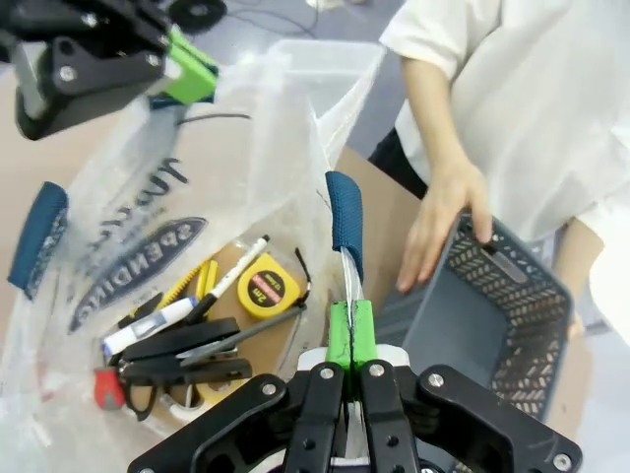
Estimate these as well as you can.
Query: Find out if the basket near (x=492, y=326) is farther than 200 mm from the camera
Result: yes
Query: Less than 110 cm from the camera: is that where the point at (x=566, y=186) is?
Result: yes
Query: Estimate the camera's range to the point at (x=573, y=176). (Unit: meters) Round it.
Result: 0.43 m
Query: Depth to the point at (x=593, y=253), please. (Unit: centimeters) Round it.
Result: 46 cm
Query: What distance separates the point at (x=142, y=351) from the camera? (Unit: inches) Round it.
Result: 12 in
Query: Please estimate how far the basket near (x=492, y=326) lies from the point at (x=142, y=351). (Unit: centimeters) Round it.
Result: 50 cm
